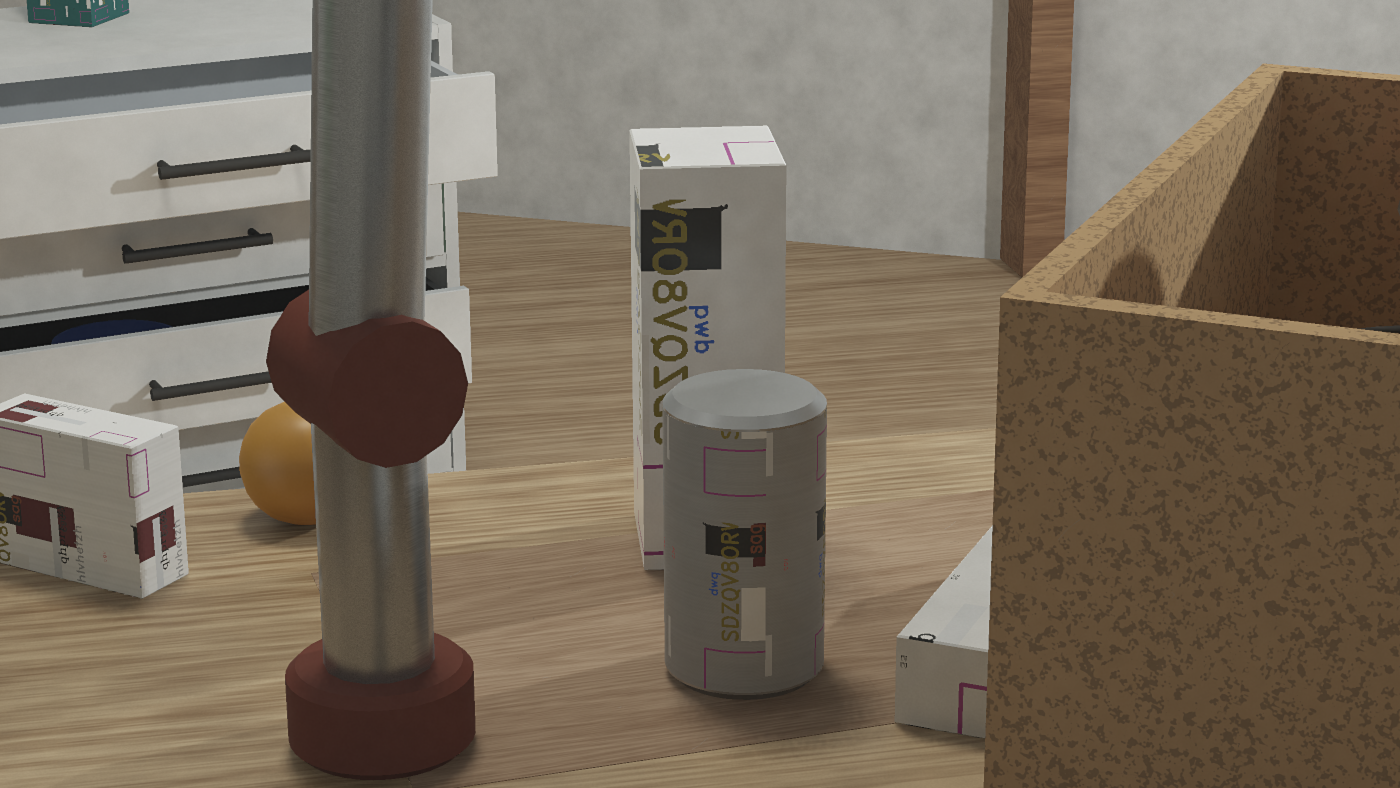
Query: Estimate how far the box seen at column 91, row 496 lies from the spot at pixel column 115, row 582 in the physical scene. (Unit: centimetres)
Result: ~4 cm.
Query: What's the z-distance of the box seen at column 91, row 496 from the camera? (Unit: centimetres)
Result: ~121 cm.
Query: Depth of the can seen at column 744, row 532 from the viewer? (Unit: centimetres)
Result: ~109 cm.
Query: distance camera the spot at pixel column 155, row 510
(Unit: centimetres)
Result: ~121 cm.
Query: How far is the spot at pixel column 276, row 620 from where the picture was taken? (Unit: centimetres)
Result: ~119 cm.
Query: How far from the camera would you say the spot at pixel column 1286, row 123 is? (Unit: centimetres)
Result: ~121 cm.
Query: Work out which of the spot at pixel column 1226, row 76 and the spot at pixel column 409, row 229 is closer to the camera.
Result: The spot at pixel column 409, row 229.
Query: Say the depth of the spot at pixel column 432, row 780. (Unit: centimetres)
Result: ~105 cm.
